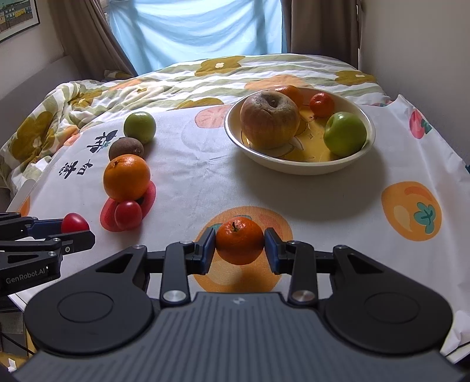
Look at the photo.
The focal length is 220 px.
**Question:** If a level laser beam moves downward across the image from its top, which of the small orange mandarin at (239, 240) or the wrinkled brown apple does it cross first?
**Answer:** the wrinkled brown apple

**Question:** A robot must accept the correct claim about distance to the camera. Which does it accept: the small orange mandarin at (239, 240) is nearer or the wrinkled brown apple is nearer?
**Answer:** the small orange mandarin is nearer

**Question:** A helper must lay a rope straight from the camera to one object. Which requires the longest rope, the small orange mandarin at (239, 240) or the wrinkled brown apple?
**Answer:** the wrinkled brown apple

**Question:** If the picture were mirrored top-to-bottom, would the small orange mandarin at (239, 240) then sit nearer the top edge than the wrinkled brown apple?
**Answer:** yes

